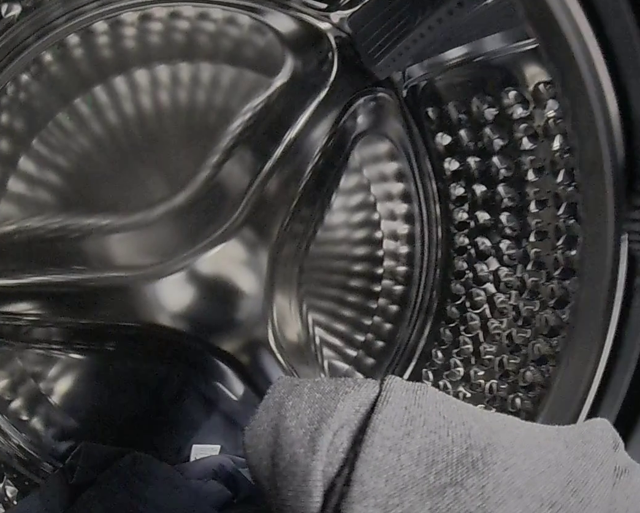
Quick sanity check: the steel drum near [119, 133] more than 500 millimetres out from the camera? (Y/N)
N

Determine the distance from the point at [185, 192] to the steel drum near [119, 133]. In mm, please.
71

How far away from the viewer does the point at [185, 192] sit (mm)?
223

